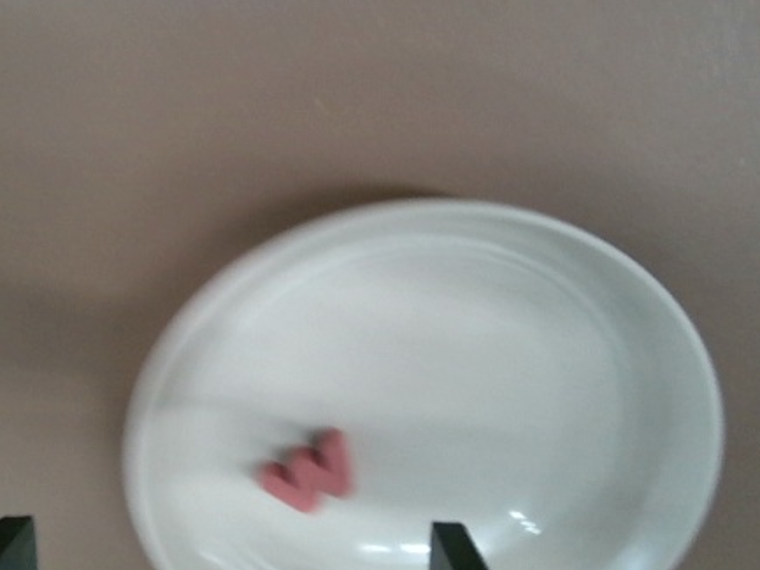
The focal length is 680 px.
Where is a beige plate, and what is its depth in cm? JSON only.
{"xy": [560, 323], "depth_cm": 22.8}
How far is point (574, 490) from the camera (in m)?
0.255
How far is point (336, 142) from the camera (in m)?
0.214
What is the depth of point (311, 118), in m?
0.212
